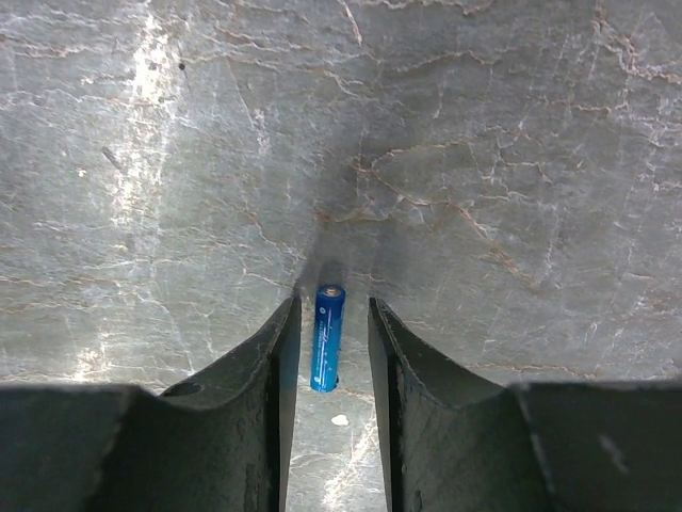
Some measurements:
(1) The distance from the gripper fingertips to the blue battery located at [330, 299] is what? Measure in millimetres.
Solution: 4
